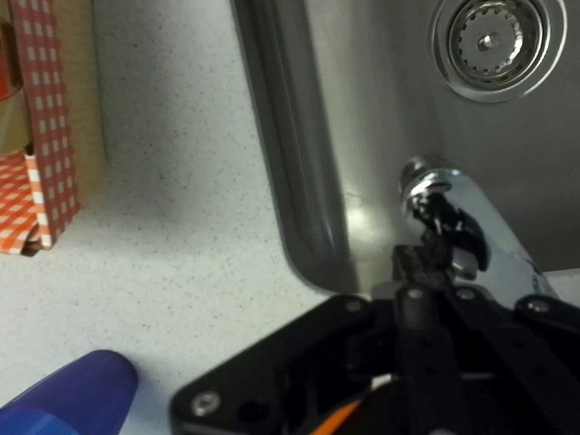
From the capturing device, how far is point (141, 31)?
0.933 feet

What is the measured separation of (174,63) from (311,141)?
16.0 centimetres

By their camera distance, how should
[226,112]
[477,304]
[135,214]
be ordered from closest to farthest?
[477,304] → [226,112] → [135,214]

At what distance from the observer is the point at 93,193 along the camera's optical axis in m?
0.324

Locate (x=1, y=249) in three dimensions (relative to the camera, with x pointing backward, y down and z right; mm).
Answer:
(-226, 15, -137)

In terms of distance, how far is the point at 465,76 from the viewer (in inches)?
15.73

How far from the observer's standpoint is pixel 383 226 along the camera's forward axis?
0.437 metres

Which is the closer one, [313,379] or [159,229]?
[313,379]

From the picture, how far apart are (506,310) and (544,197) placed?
1.117 ft

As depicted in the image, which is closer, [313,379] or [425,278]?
[313,379]

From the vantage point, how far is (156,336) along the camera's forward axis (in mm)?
352

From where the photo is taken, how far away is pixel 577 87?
0.379 m

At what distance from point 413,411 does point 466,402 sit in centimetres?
1.0

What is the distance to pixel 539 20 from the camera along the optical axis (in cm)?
37.6

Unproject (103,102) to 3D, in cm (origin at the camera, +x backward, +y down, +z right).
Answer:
(-30.3, -7.5, -12.1)

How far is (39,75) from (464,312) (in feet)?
0.685

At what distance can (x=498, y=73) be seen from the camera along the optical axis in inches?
15.59
